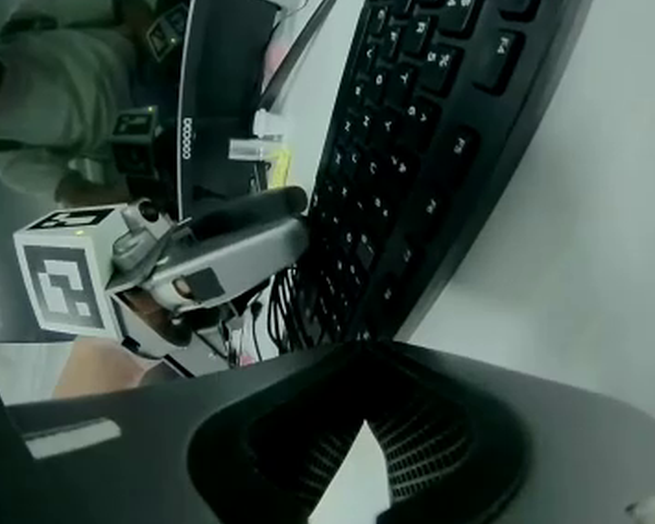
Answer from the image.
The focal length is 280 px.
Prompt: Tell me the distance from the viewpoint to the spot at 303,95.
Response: around 9.6 in

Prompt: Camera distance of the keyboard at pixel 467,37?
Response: around 2.2 in

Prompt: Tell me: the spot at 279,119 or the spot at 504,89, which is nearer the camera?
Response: the spot at 504,89

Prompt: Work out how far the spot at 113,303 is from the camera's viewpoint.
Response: around 6.2 in

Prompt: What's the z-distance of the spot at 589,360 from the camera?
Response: around 2.6 in

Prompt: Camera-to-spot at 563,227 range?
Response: around 2.6 in

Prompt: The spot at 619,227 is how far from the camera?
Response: around 2.0 in

